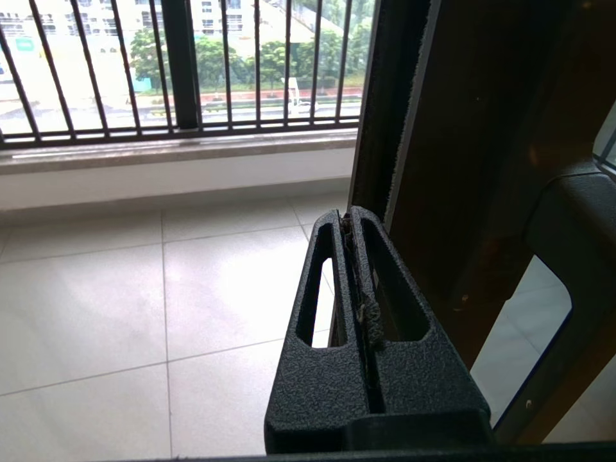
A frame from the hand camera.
Checking: how far is the point at (187, 295) from my camera right now?
Answer: roughly 1.48 m
Is the point at (282, 297) at a shallower depth than the point at (104, 212)? (Y/N)
Answer: Y
From the viewpoint of this shot, is the point at (169, 367) under 2 m away? (Y/N)
Answer: Y
How far off is the point at (290, 31) from the point at (169, 367)?
Answer: roughly 1.37 m
How far apart, point to point, are the point at (23, 154) and the point at (282, 297)?
Answer: roughly 1.18 m
